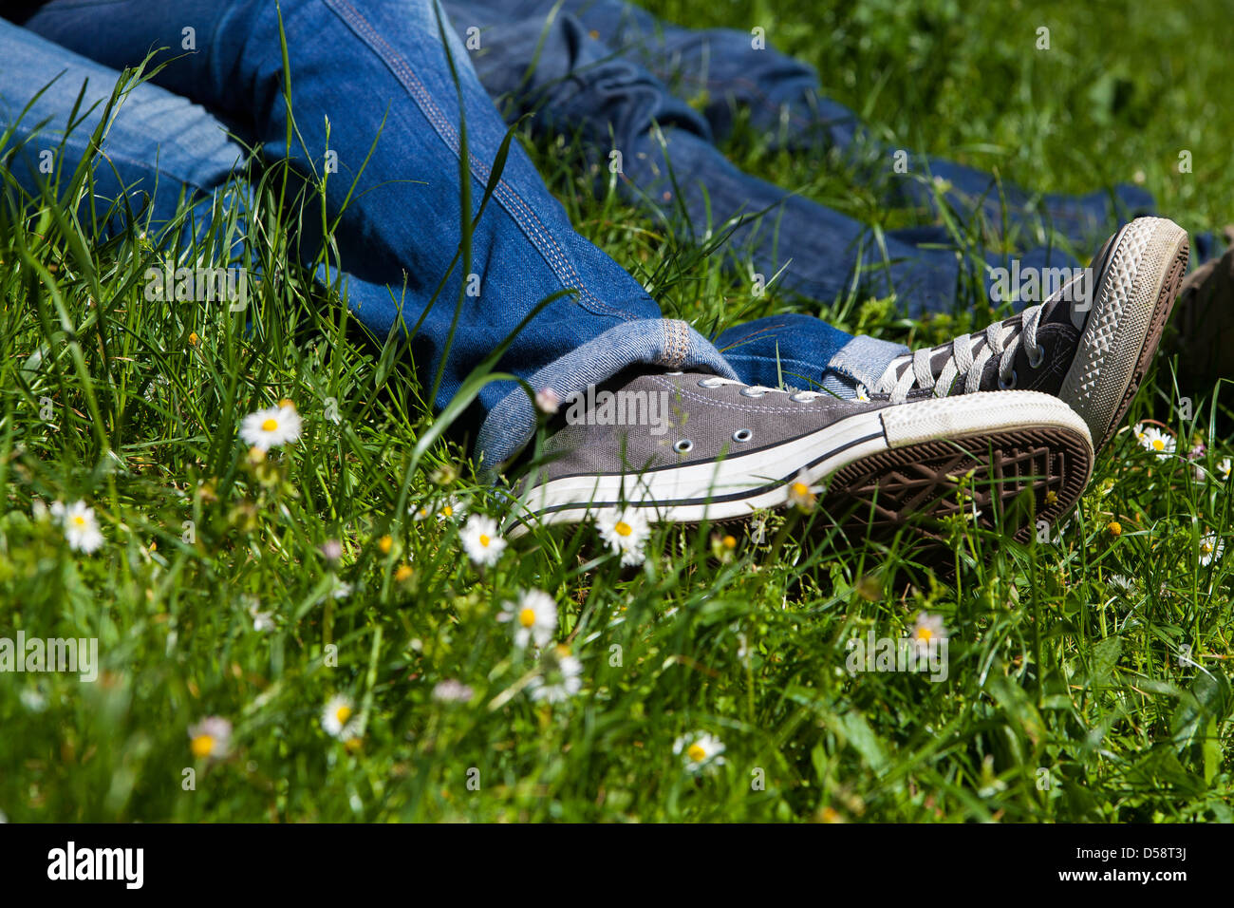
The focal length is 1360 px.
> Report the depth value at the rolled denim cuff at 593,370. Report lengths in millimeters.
around 677 millimeters
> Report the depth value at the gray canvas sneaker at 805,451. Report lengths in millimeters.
around 647 millimeters
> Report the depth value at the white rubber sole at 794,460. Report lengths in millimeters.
around 648 millimeters
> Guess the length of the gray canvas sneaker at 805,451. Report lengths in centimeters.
around 26.0 centimeters
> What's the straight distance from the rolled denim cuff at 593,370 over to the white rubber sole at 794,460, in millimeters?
around 109 millimeters
